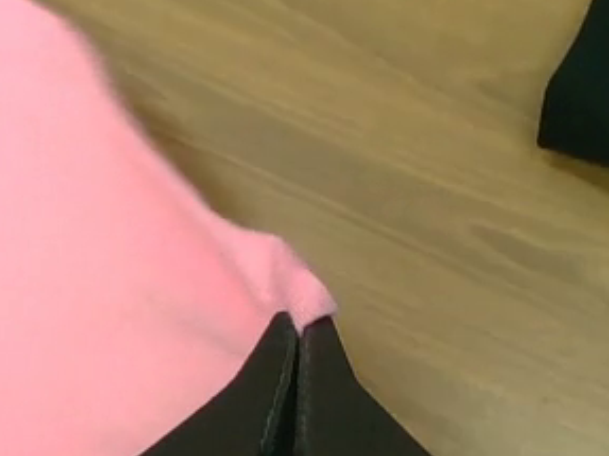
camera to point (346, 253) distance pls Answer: 13.1 inches
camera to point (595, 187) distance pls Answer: 12.9 inches
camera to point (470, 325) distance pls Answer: 12.5 inches
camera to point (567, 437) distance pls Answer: 11.8 inches
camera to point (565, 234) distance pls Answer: 12.7 inches
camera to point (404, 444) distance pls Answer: 3.5 inches
